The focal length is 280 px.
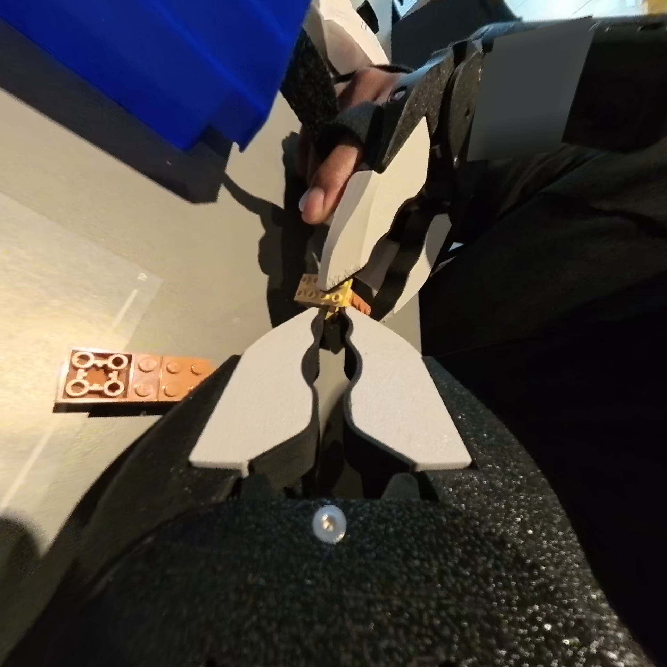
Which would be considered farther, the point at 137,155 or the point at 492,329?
the point at 492,329

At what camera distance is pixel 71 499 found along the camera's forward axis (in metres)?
0.086

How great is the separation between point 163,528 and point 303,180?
22.3cm

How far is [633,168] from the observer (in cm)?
24.3

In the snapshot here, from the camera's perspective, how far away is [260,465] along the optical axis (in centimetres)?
6.4

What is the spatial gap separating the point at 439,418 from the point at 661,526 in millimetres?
215

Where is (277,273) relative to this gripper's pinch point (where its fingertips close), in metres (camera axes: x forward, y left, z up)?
(0.032, 0.034, 0.027)

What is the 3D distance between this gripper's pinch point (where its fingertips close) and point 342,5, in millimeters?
382

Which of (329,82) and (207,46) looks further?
(329,82)

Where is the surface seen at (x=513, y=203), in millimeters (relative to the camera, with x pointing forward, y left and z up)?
(313, -201, 145)

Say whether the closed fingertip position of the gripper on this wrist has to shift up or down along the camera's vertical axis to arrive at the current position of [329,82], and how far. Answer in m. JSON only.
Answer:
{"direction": "up", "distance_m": 0.107}

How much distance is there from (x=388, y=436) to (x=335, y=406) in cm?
11.5

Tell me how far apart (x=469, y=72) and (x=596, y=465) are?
0.257 m

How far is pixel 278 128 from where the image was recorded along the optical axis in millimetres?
217

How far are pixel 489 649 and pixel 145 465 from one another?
6.8cm

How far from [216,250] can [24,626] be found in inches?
5.60

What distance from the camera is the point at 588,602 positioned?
44 mm

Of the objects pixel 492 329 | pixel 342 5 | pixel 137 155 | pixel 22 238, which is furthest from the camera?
pixel 342 5

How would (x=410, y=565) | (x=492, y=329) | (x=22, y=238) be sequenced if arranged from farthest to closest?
(x=492, y=329) > (x=22, y=238) > (x=410, y=565)

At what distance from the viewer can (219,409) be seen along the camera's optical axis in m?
0.075

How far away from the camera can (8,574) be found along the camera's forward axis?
0.073 m

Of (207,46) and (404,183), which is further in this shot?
(404,183)

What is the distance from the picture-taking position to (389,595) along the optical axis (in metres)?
0.041

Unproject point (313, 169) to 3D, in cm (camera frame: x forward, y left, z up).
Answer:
(18.3, 1.3, 10.7)

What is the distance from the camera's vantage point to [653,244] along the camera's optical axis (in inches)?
8.44

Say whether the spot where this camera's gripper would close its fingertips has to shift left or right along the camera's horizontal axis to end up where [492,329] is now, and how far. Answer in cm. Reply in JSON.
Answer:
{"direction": "right", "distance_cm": 15.4}

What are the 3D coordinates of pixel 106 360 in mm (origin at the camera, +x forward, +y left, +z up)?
(90, 73, -9)
